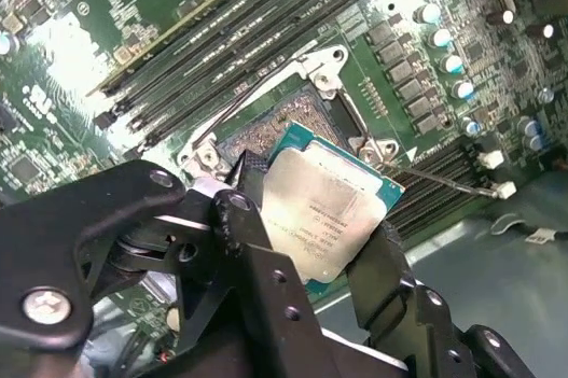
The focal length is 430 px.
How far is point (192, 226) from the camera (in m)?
0.11
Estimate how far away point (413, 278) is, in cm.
13.2
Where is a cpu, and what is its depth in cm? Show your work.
Position in the image: (326, 220)
Edge pixels: (265, 166), (363, 245)
Span in the image = sqrt((363 - 265)^2 + (245 - 166)^2) = 126 px
True span ≈ 4.5 cm
Depth = focal length * true span / span in the image = 430 * 4.5 / 126 = 15.4 cm
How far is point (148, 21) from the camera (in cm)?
19.9
